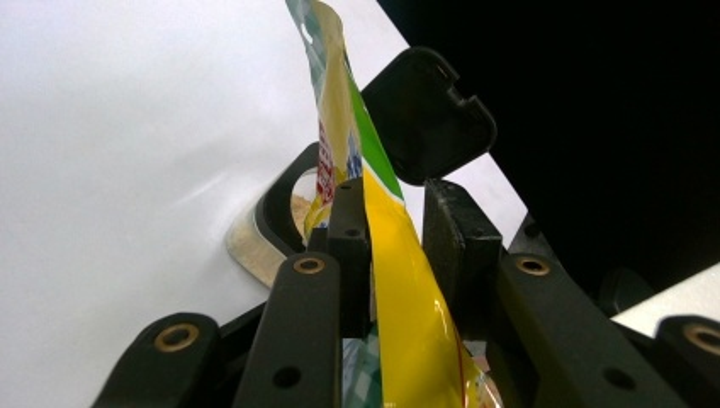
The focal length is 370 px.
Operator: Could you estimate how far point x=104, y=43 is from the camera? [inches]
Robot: About 10.0 in.
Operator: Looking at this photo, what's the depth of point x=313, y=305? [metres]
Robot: 0.065 m from the camera.
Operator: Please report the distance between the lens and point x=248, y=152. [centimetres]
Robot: Somewhere near 29.1 cm.
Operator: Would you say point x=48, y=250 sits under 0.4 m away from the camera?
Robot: Yes
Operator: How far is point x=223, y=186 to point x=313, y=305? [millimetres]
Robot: 228 mm
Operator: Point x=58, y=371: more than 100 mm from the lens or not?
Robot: Yes
